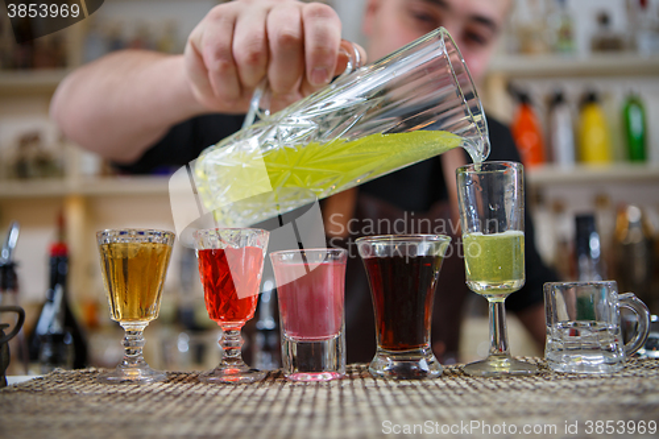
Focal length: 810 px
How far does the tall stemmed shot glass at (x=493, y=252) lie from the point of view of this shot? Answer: 17.4 in
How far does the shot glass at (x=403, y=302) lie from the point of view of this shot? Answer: 16.8 in
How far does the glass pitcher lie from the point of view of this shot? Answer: 17.9 in
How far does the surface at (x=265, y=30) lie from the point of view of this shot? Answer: 19.1 in
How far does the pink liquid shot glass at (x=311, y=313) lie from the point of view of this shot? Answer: 16.7 in
